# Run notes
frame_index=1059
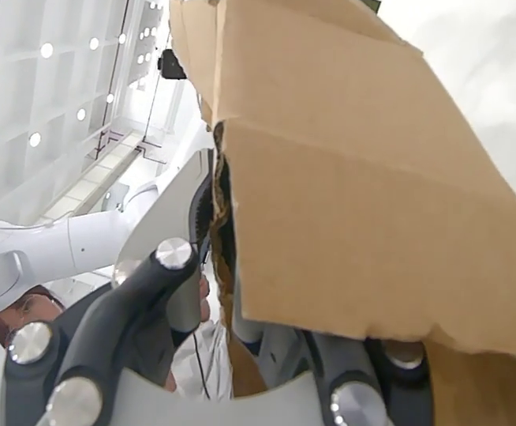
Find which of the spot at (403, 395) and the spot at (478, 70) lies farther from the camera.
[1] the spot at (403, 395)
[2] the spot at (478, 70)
[2]
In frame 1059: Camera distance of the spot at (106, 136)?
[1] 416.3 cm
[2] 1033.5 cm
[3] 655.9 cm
[3]
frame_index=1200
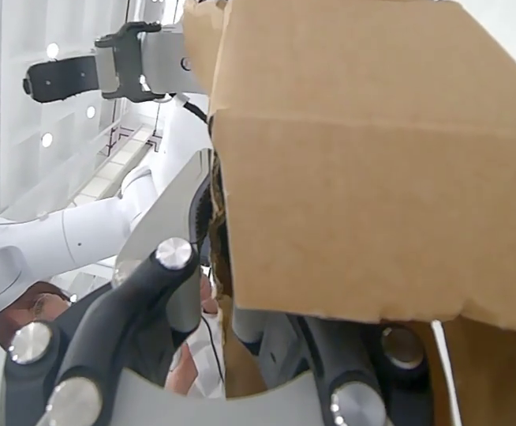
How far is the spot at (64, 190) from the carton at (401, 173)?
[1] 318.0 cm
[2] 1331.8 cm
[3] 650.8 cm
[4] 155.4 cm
[3]
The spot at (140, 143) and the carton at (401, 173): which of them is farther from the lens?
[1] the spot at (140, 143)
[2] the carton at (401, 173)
[1]
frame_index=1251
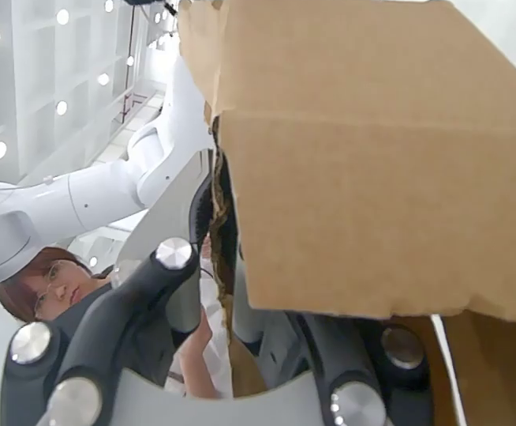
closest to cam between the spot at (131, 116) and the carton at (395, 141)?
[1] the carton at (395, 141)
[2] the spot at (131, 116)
[1]
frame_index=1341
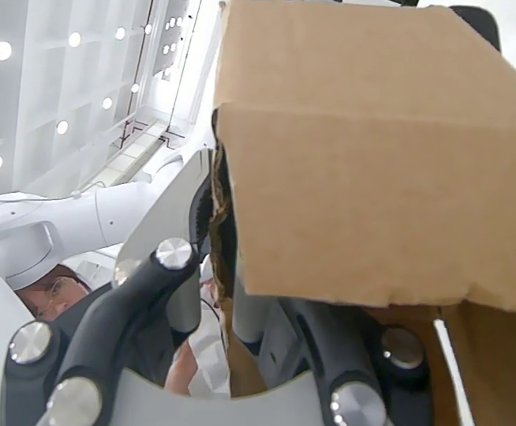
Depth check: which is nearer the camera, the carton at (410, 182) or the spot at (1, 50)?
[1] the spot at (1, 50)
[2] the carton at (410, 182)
[2]
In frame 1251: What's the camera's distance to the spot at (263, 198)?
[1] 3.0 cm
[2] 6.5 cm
[2]
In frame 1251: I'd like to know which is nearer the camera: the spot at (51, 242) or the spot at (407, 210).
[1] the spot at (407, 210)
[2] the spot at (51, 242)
[1]
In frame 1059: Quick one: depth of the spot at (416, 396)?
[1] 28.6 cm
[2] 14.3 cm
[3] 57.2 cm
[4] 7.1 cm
[4]
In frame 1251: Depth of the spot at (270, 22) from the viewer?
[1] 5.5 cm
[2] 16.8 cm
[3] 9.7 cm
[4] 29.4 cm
[3]
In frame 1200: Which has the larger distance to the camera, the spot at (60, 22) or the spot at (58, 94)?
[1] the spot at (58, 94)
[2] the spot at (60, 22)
[2]
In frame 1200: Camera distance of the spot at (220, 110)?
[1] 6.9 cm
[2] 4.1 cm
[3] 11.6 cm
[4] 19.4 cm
[1]
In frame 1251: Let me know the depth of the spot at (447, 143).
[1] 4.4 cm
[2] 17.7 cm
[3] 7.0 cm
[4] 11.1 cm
[3]
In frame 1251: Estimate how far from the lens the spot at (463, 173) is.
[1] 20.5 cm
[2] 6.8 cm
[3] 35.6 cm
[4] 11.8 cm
[2]
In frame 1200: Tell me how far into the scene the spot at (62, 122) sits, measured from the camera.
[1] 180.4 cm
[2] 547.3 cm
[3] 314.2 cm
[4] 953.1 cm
[2]
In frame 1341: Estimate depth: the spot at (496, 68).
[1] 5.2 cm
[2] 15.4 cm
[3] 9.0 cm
[3]
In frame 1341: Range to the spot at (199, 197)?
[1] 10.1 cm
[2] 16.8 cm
[1]
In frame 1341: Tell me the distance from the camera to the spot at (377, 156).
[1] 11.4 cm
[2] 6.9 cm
[2]
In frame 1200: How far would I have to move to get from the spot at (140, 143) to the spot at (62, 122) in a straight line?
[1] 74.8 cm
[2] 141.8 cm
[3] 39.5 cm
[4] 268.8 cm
[2]
